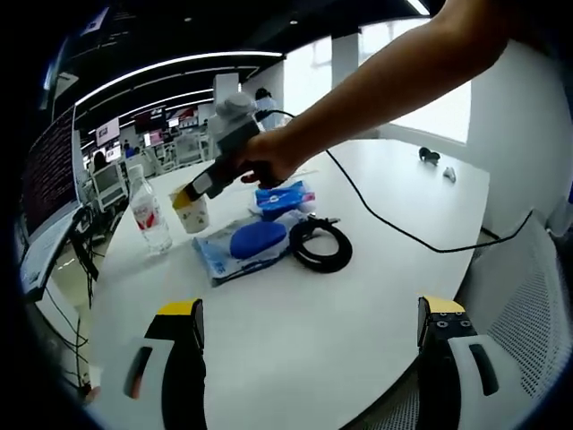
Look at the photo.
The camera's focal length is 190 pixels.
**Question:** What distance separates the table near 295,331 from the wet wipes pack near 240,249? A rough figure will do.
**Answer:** 17 cm

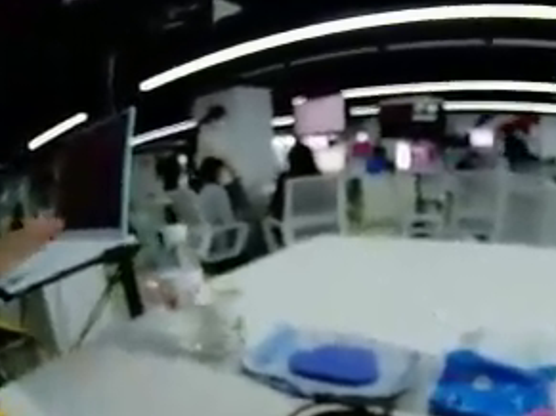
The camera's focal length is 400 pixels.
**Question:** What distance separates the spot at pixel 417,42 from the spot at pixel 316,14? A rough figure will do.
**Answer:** 158 cm

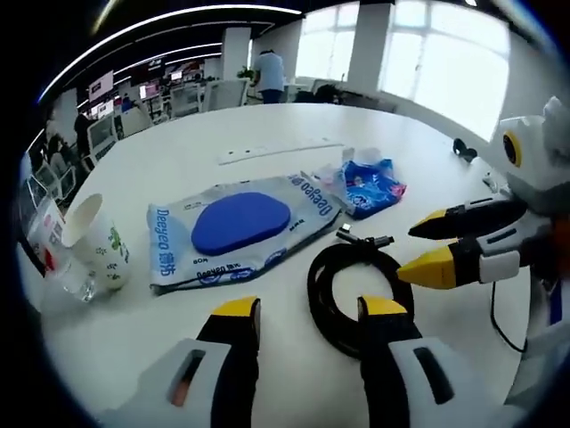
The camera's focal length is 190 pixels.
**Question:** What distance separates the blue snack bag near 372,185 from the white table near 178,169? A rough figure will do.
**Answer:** 34 cm

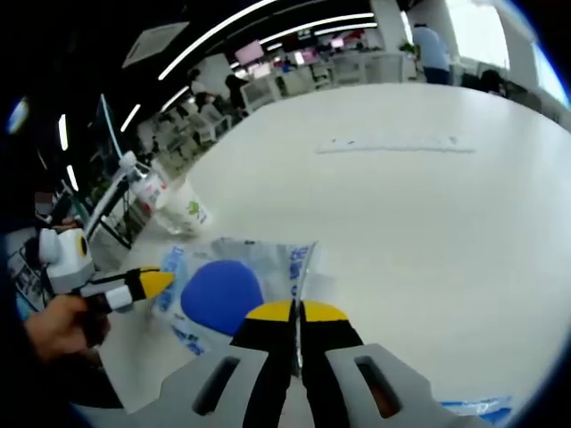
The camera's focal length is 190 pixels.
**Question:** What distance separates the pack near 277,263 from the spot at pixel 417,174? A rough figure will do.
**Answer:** 21 cm

